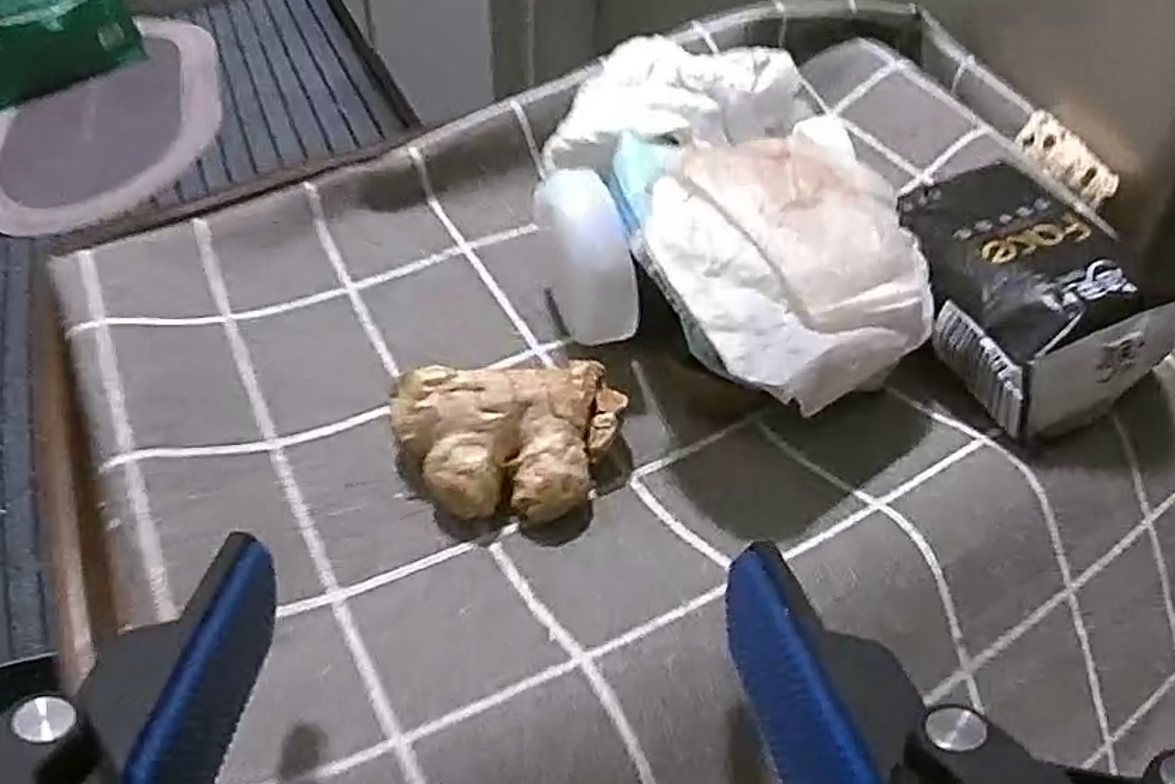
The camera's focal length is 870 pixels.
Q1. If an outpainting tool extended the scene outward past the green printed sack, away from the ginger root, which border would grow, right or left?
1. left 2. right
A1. 1

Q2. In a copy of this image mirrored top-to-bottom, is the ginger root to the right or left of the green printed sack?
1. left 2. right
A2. 2

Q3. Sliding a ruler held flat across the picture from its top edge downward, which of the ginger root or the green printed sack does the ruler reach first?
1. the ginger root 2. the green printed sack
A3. 2

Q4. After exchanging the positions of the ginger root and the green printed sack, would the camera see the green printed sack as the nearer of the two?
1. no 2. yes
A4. 2

